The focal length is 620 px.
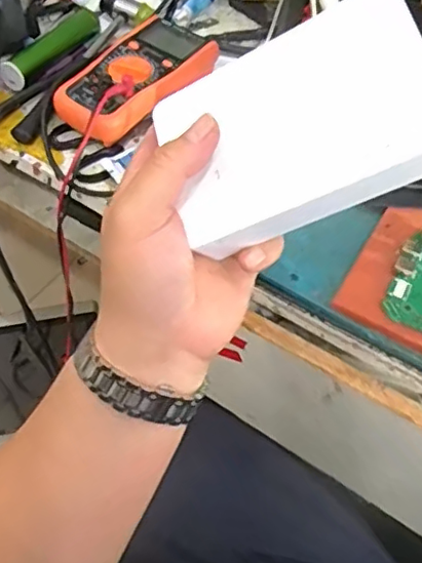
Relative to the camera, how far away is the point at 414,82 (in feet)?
0.911

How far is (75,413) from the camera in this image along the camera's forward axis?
33.7 cm

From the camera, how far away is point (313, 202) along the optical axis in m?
0.285

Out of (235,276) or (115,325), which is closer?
(115,325)

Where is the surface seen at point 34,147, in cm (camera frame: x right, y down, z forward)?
(-18.4, -14.0, 62.7)

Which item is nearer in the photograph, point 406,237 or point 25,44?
point 406,237

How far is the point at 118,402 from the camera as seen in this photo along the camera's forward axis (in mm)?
324

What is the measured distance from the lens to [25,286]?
160.9cm

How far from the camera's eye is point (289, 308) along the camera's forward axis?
507 mm

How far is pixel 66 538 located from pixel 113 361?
0.373 ft

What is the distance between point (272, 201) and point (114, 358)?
11.2 cm

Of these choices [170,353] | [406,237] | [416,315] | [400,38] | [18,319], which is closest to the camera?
[400,38]

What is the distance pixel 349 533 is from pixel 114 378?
0.335 m

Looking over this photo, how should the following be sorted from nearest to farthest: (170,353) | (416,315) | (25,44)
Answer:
(170,353) → (416,315) → (25,44)

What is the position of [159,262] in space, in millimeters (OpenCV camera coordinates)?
(-24, -10, 293)

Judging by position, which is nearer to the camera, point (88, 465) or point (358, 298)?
point (88, 465)

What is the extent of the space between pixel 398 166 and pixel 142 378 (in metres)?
0.160

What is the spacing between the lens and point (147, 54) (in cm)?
65.1

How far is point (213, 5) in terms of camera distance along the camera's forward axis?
786 millimetres

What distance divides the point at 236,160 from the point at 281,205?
0.121ft

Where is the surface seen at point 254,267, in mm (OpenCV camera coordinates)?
(22, -8, 325)

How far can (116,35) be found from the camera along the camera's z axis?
73.2 centimetres
